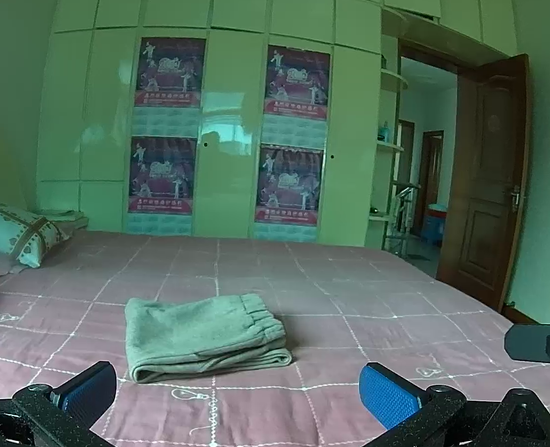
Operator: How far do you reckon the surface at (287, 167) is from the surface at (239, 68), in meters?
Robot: 0.675 m
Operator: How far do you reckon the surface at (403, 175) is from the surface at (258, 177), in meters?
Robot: 4.190 m
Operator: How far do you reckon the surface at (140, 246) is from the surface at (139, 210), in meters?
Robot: 0.799 m
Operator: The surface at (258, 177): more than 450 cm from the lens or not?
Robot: no
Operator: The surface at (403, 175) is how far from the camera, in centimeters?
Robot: 579.8 cm
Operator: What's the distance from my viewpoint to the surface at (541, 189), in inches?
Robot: 90.0 in
